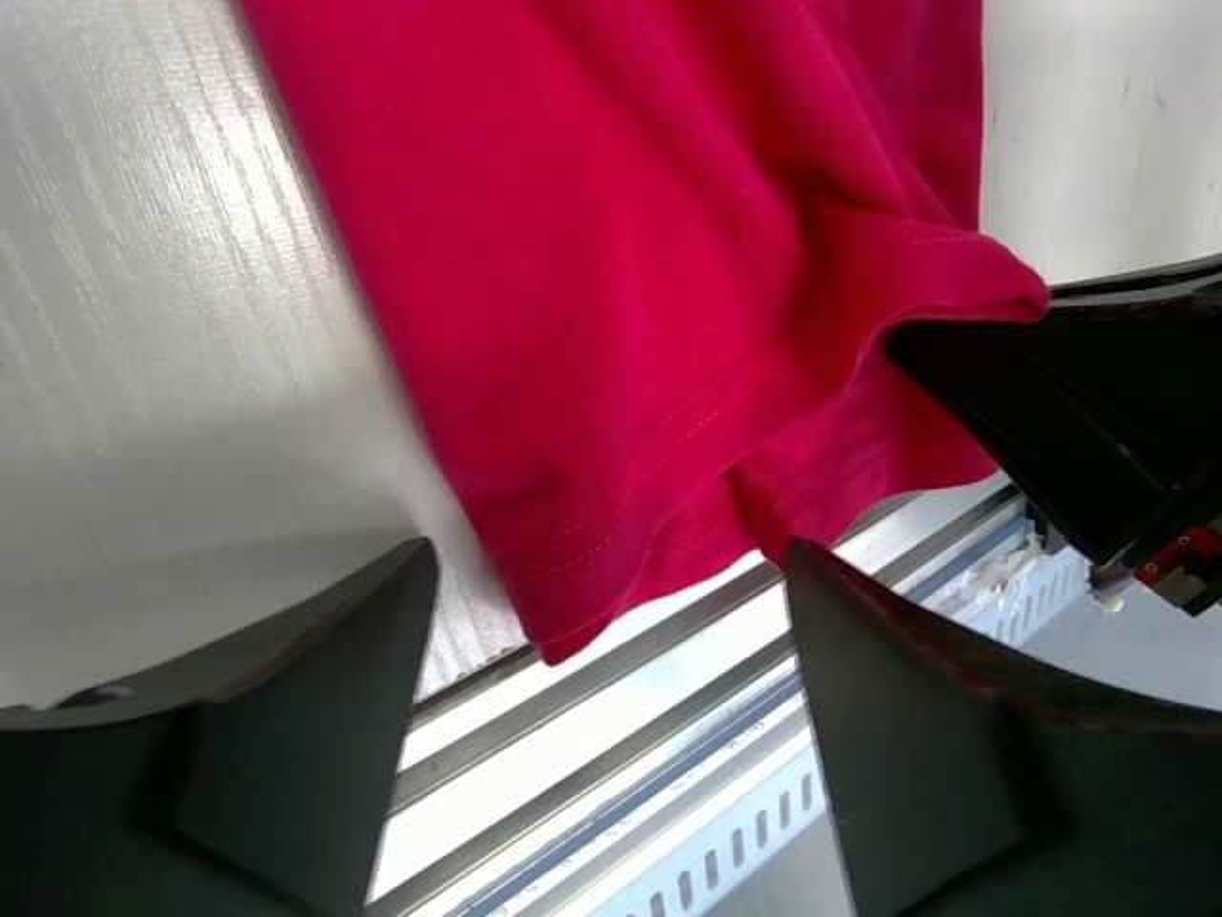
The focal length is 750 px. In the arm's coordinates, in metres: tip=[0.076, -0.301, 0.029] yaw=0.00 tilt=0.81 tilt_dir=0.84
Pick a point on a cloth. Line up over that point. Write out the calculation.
Cloth: at (638, 224)
Going straight down, the gripper lands at: (582, 541)
Error right in the image ≈ 0.020 m
Error up in the image ≈ 0.063 m
Image right, in the arm's axes = (cos(yaw), sin(yaw)) = (cos(0.00), sin(0.00)) = (1.000, 0.000)
Image up, in the arm's axes = (-sin(yaw), cos(yaw)) = (0.000, 1.000)
Move = error right · image right + error up · image up = 0.020 · (1.000, 0.000) + 0.063 · (0.000, 1.000) = (0.020, 0.063) m
New position = tip + move = (0.076, -0.301) + (0.020, 0.063) = (0.096, -0.238) m
Distance to move = √(0.020² + 0.063²) = 0.066 m
Lined up before the move (within 0.02 m)? 0.066 ≥ 0.02, so no
